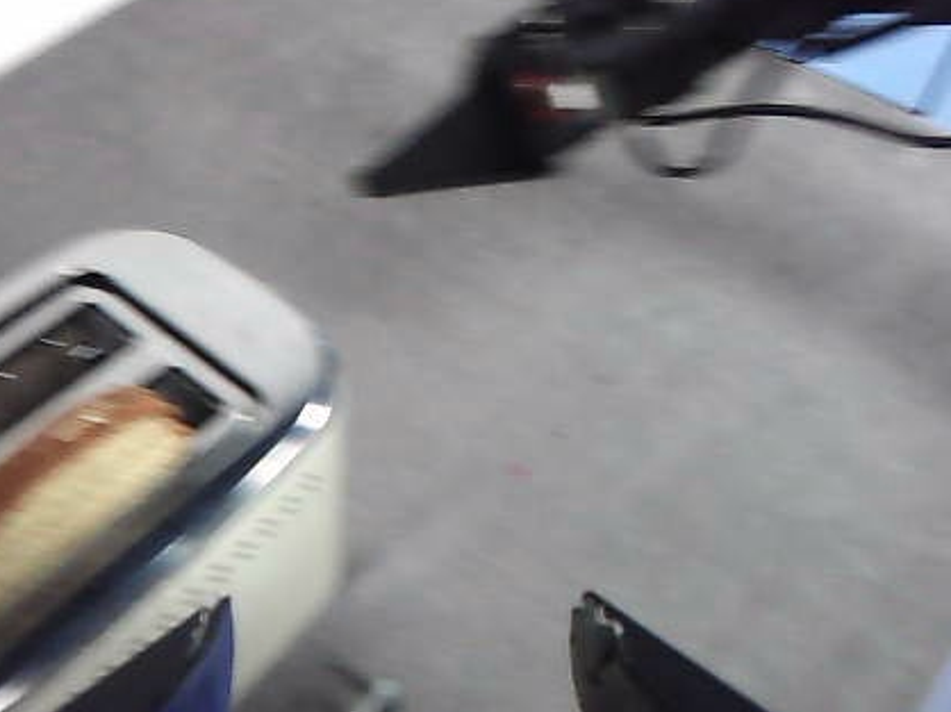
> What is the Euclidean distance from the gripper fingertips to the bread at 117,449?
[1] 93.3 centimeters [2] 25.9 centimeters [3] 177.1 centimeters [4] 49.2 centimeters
2
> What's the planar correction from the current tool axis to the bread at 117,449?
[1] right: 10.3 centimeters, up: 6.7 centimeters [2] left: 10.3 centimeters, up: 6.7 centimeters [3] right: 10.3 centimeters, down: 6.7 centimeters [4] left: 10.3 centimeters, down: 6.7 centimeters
4
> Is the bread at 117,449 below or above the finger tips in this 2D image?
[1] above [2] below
1
